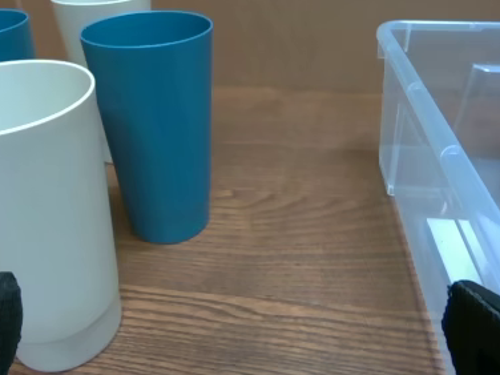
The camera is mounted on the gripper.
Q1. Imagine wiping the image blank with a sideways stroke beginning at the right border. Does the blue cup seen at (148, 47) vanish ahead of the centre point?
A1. No.

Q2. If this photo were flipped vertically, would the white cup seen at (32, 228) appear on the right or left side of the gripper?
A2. Left.

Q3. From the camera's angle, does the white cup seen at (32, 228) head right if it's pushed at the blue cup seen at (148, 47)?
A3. Yes.

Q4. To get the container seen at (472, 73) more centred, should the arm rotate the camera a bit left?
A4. No.

